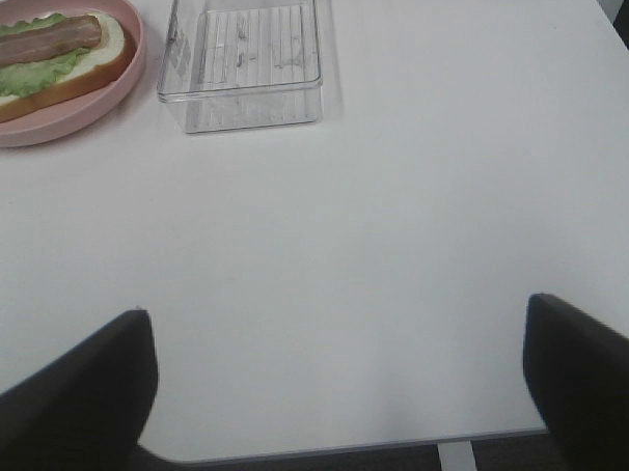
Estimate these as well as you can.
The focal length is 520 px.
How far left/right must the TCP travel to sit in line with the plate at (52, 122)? Left by 0.223 m
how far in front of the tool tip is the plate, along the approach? About 0.328 m
